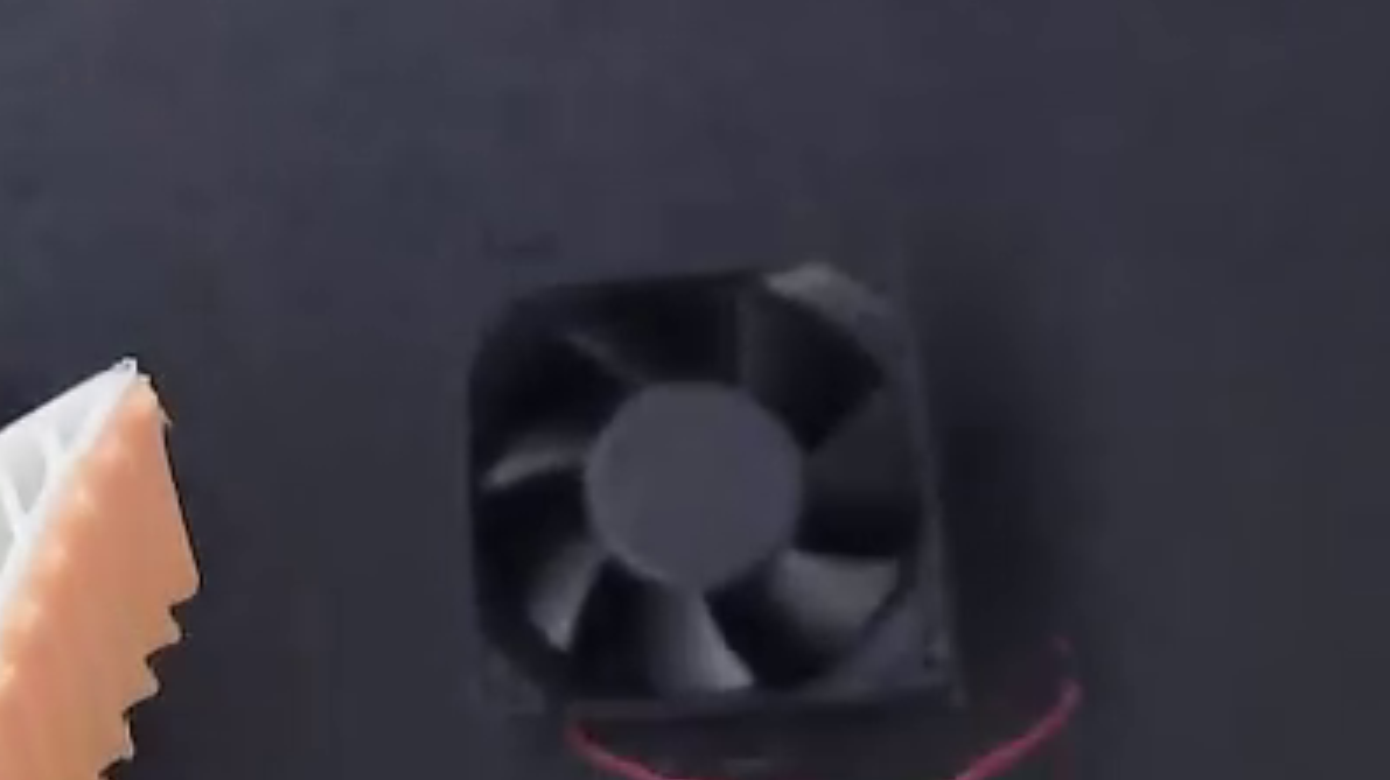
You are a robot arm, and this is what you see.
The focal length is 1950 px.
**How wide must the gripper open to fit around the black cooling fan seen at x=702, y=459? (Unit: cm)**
Approximately 8.9 cm

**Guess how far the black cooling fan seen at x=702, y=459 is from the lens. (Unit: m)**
Approximately 0.370 m

